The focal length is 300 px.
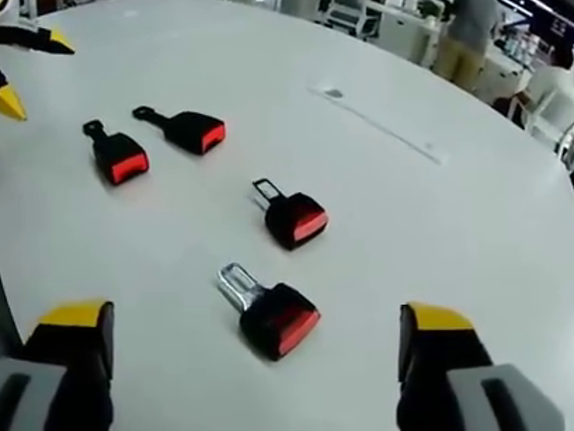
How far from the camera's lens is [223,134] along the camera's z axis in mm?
365

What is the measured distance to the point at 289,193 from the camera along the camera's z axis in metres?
0.339

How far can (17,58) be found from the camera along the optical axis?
0.495 metres

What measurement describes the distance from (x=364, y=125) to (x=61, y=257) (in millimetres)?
478

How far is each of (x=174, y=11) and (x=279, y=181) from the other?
1.064 m

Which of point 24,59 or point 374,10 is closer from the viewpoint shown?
point 24,59

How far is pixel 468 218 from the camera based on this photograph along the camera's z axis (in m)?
0.376

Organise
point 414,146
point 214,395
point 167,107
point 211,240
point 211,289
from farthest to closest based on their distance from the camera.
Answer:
point 414,146
point 167,107
point 211,240
point 211,289
point 214,395

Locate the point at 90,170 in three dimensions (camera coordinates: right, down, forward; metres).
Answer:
(-0.232, -0.048, 0.295)

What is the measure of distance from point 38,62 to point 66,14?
2.752 feet

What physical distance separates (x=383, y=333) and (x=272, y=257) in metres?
0.126

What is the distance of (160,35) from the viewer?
676 millimetres

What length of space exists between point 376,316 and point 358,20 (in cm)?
328.2

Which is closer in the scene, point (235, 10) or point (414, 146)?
point (414, 146)

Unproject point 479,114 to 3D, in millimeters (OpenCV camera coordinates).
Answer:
(589, -272, 719)

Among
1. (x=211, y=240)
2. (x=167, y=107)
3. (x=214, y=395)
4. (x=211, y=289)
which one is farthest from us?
(x=167, y=107)

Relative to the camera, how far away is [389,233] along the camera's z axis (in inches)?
12.85

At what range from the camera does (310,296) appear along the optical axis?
0.256 metres

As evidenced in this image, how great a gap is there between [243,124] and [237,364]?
0.328 metres

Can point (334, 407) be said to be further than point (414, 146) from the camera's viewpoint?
No

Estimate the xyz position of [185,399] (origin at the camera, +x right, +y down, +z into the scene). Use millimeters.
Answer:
(-65, 135, 176)

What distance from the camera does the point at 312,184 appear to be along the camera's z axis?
357 mm

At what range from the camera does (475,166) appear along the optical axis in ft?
1.598
